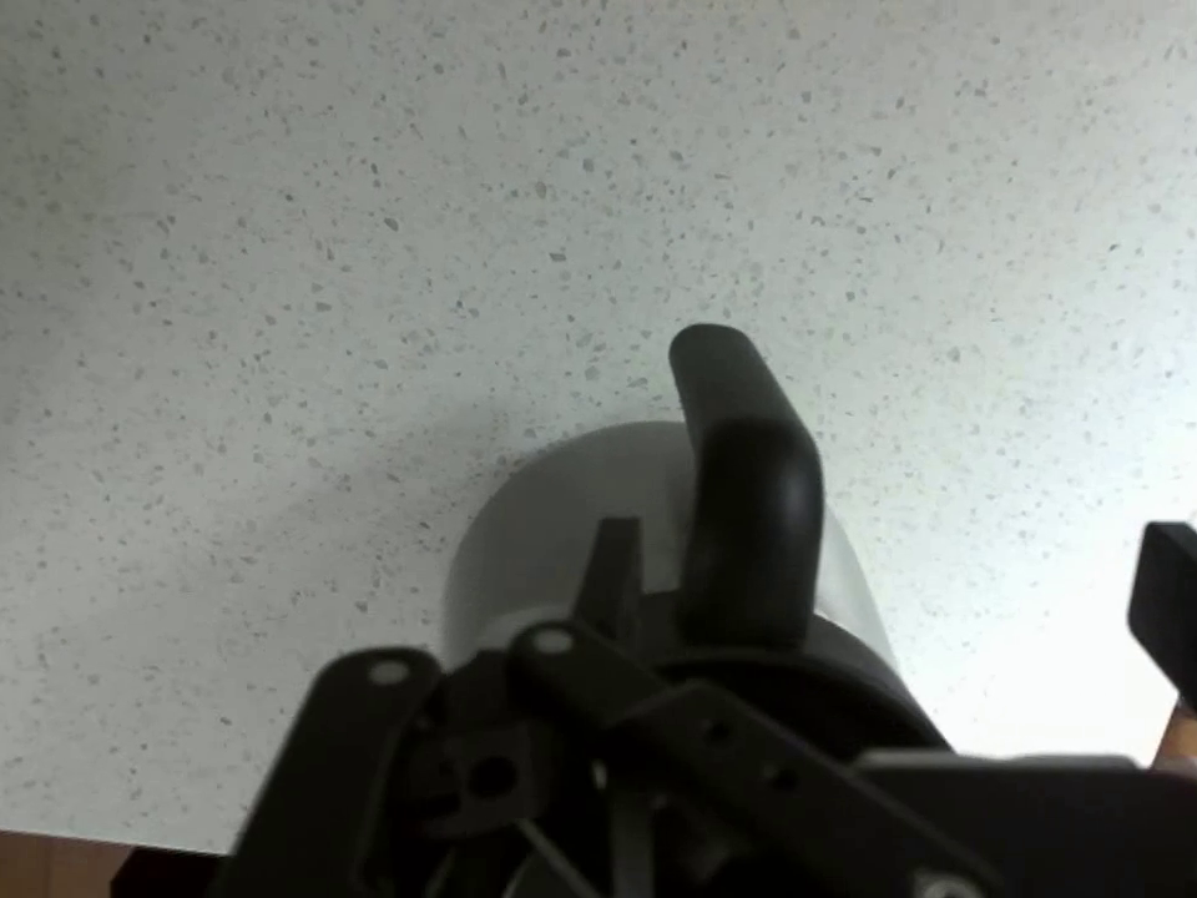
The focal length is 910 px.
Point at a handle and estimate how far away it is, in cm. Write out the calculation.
Position in the image: (747, 603)
Edge pixels: (696, 487), (820, 484)
Apparent size = sqrt((820 - 696)^2 + (487 - 484)^2) = 124 px
True size ≈ 2.6 cm
Distance = focal length * true size / apparent size = 910 * 2.6 / 124 = 19.1 cm
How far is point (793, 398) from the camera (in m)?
0.35
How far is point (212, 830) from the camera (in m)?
0.36
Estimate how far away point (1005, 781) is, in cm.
9.3
